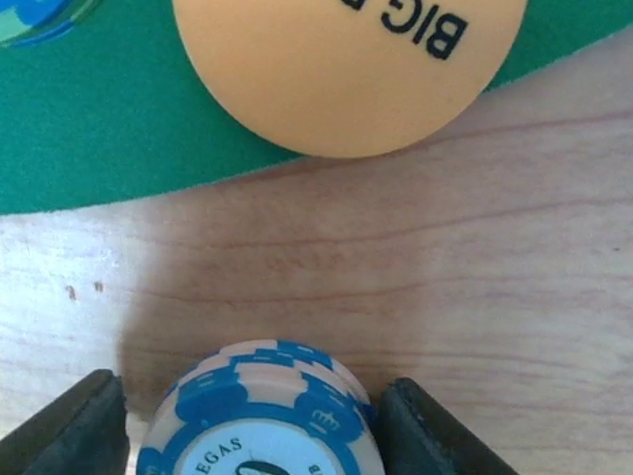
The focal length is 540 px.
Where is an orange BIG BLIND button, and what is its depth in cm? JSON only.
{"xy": [346, 19], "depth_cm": 7.4}
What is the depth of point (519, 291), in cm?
9.0
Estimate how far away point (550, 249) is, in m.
0.087
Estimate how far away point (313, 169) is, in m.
0.087
